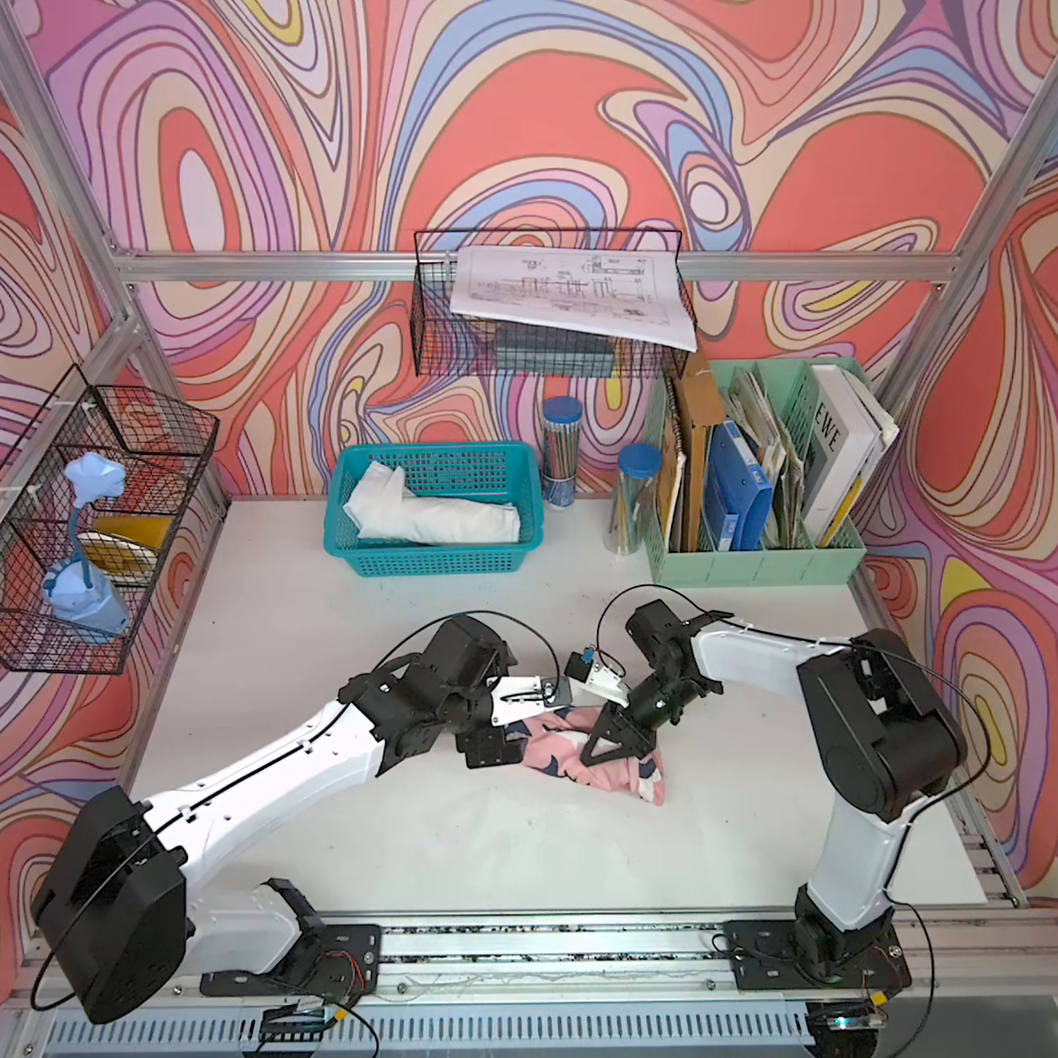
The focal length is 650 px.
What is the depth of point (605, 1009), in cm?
72.5
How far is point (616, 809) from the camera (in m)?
0.847
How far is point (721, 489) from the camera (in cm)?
101.3
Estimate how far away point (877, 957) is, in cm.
74.2
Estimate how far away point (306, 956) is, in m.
0.639
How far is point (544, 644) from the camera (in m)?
0.646
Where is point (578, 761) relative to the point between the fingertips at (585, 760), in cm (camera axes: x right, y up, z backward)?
-1.1, 0.2, 1.0
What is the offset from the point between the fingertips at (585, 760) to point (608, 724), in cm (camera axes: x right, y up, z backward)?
2.4, 5.9, 4.2
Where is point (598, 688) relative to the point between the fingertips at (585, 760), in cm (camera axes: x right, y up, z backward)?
1.1, 10.4, 3.5
